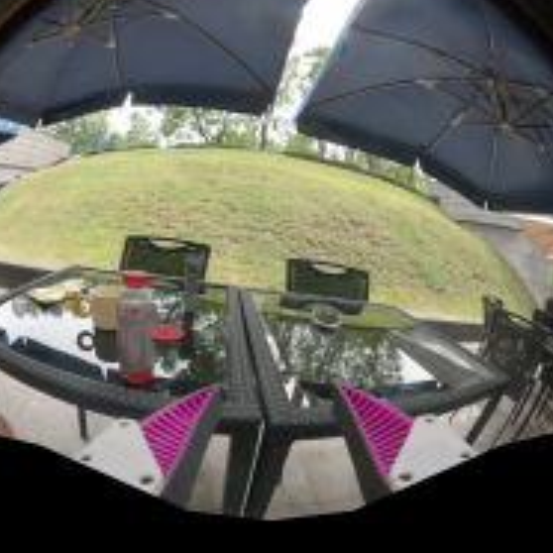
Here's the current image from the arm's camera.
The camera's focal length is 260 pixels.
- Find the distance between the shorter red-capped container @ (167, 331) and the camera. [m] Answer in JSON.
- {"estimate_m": 0.56}
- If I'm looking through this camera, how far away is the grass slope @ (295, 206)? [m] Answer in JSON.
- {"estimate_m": 4.36}
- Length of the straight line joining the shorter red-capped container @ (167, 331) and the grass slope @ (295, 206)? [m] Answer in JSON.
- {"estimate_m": 4.06}
